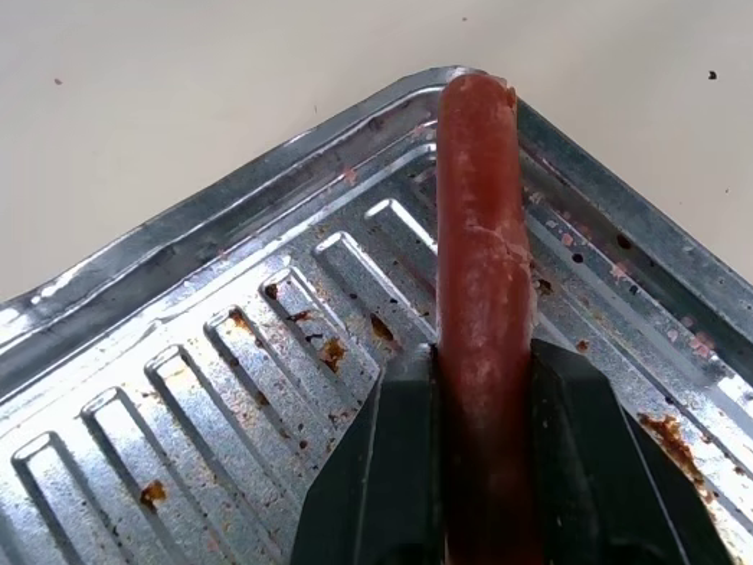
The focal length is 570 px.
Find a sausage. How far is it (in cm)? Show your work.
Position in the image: (484, 329)
Edges: (438, 349), (530, 346)
Apparent span = sqrt((530 - 438)^2 + (349 - 346)^2) = 92 px
True span ≈ 1.4 cm
Depth = focal length * true span / apparent span = 570 * 1.4 / 92 = 8.7 cm
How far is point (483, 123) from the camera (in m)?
0.105
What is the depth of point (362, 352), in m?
0.104
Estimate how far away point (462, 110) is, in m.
0.106
